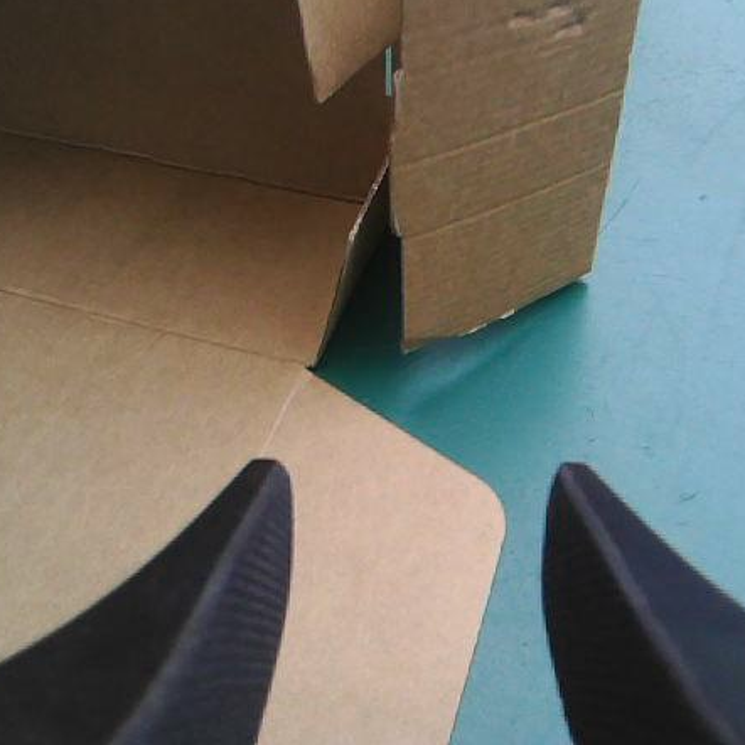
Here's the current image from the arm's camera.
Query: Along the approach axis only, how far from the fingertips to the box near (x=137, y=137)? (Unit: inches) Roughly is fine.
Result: 12 inches
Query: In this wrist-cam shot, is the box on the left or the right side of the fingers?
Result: Left
